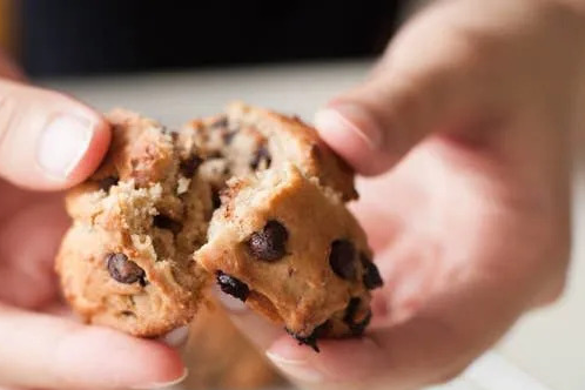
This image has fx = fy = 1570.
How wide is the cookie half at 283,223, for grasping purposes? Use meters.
0.04 meters
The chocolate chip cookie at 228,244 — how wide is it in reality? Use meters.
0.06 meters
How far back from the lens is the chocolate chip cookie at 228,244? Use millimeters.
320 millimeters
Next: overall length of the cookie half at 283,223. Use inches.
2 inches
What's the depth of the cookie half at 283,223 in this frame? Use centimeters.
33 centimeters
